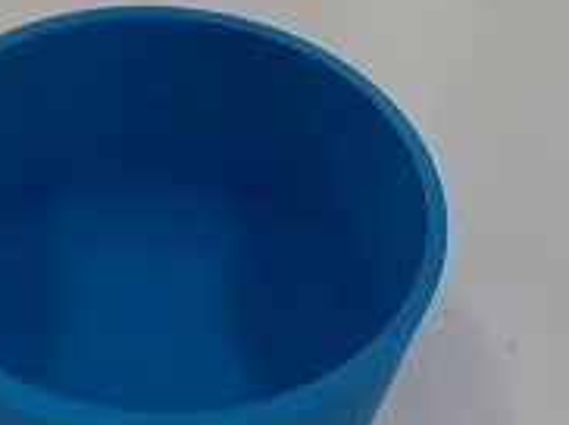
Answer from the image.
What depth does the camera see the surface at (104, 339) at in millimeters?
The surface at (104, 339) is at a depth of 362 millimetres.
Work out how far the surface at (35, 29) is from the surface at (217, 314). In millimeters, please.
The estimated distance from the surface at (217, 314) to the surface at (35, 29) is 129 millimetres.
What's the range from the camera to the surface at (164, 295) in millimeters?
Along the camera's viewing axis, the surface at (164, 295) is 376 millimetres out.
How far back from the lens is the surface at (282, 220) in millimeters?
The camera sees the surface at (282, 220) at a depth of 377 millimetres.
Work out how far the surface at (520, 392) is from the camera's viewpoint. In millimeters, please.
The surface at (520, 392) lies at roughly 379 millimetres from the camera.
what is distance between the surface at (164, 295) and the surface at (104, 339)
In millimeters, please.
The segment joining the surface at (164, 295) and the surface at (104, 339) has a length of 29 millimetres.
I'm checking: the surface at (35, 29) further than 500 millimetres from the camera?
no
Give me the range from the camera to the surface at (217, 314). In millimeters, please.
The depth of the surface at (217, 314) is 375 millimetres.
